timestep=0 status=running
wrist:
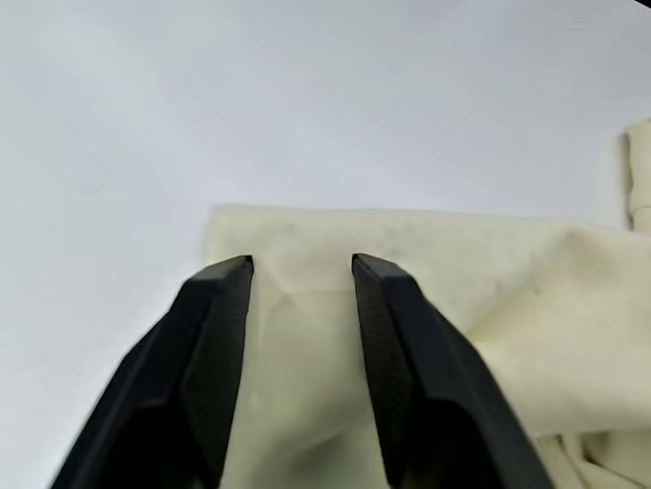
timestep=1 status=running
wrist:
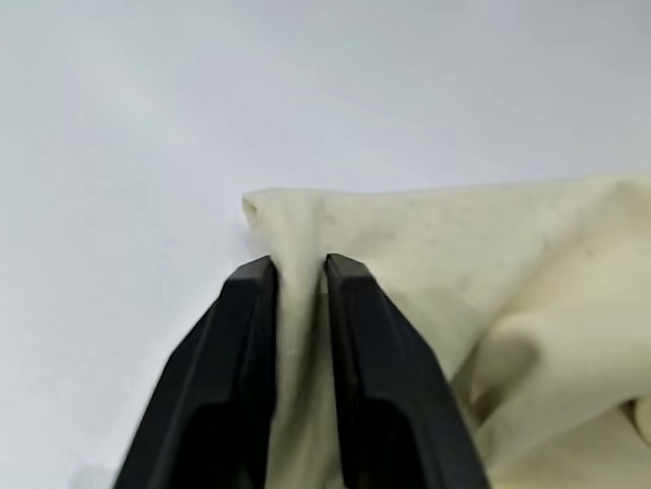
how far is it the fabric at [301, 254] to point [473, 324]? approx. 5.2 cm
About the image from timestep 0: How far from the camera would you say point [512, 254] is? approx. 11.0 cm
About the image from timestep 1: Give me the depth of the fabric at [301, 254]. approx. 9.2 cm
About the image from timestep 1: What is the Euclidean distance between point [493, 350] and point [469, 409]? approx. 1.7 cm
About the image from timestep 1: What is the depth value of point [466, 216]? approx. 10.6 cm
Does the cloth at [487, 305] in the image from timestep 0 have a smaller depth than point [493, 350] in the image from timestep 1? no
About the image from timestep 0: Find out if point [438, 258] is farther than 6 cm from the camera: yes
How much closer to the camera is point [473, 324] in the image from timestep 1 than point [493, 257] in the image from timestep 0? 2.3 cm
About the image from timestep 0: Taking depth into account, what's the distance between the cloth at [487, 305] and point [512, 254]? approx. 2.2 cm
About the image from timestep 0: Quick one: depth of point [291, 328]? approx. 9.4 cm
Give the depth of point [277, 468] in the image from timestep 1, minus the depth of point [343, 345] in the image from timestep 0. -2.2 cm
